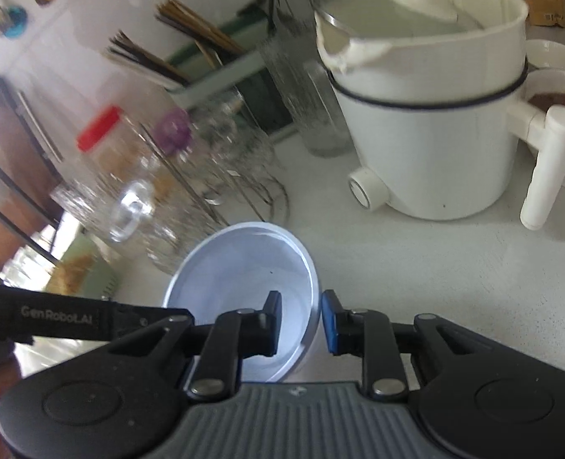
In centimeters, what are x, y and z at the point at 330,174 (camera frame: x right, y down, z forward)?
(5.6, -6.4, 35.3)

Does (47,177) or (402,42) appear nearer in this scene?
(402,42)

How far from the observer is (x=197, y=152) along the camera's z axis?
1.000ft

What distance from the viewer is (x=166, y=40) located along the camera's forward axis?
0.38 metres

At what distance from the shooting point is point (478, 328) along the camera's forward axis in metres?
0.20

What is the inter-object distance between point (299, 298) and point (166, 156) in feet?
0.67

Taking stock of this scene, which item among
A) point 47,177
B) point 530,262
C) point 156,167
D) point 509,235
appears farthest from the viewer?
point 47,177

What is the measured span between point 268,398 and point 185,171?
280 millimetres

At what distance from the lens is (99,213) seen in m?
0.38

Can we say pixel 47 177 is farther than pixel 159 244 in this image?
Yes

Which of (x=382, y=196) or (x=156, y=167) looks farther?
(x=156, y=167)

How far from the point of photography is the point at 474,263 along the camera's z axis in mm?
226

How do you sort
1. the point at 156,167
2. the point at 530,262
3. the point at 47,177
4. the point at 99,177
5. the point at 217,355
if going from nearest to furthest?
the point at 217,355
the point at 530,262
the point at 156,167
the point at 99,177
the point at 47,177

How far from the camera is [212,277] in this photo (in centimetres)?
20.7

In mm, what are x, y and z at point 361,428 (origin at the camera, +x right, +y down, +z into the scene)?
(13, 35, 44)

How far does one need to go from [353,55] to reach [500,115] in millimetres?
108

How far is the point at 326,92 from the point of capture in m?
0.26

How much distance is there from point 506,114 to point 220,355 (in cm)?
21.6

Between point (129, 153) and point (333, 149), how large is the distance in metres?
0.29

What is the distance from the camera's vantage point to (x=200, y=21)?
317 mm

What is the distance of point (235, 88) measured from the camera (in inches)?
14.20

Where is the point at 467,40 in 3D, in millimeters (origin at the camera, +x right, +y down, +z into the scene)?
(100, -103, 121)

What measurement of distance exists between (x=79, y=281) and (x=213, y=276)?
0.813ft
